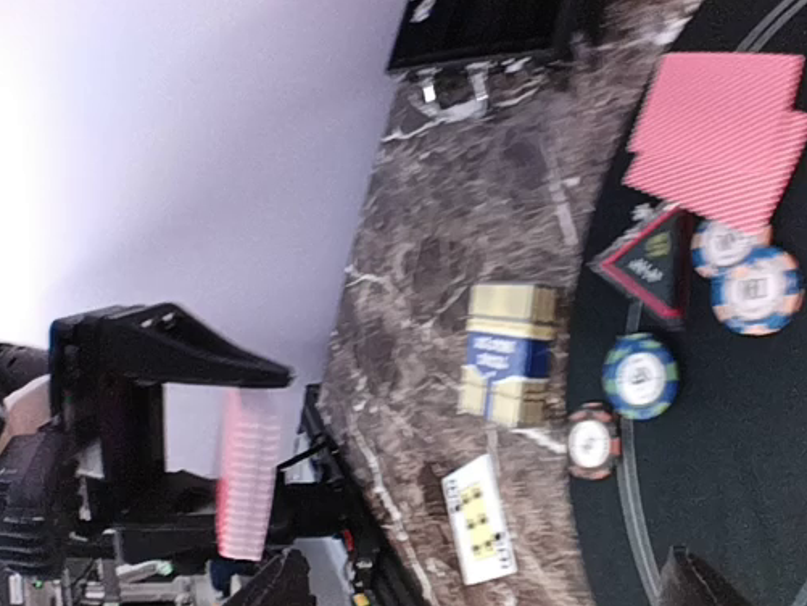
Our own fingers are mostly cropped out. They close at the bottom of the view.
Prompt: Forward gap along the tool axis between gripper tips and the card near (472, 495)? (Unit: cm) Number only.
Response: 23.1

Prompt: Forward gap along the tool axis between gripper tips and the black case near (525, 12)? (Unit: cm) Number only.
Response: 36.3

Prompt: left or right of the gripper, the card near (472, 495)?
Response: left

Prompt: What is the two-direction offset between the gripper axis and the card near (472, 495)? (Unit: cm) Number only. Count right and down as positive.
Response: [-1.0, 20.6]

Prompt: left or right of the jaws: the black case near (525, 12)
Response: right

